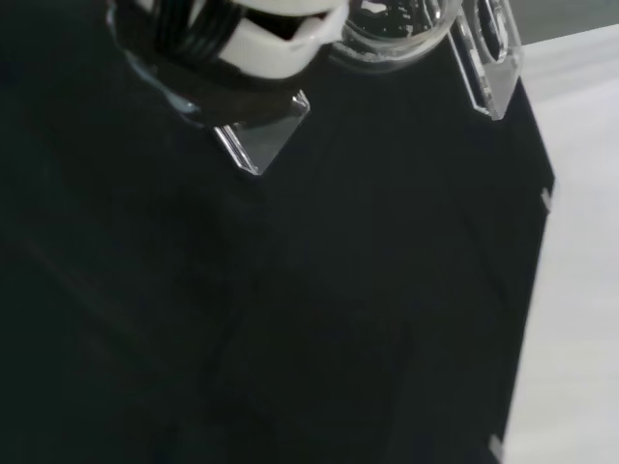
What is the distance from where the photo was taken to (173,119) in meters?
0.381

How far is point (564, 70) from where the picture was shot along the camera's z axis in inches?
42.03

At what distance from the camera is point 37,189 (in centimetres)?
30.7

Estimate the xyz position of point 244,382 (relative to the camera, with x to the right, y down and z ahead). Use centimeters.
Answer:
(-4.8, 10.5, 41.7)

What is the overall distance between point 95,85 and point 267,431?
264 millimetres

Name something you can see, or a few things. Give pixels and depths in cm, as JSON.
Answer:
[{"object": "weighing funnel", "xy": [256, 146], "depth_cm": 44.2}]

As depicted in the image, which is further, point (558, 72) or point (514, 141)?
point (558, 72)

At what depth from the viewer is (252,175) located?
0.437 metres

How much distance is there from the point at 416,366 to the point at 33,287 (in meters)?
0.417

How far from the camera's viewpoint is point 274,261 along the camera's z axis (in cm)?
45.0

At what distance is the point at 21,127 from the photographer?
11.95 inches

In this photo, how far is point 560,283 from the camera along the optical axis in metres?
0.907

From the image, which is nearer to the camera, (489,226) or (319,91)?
(319,91)

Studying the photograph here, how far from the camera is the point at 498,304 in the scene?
80.8cm

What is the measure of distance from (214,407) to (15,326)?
0.146 m

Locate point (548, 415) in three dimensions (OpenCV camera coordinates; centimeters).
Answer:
(32.3, 25.0, 81.5)

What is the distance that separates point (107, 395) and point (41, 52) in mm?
189

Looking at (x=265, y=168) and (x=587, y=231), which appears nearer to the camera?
(x=265, y=168)
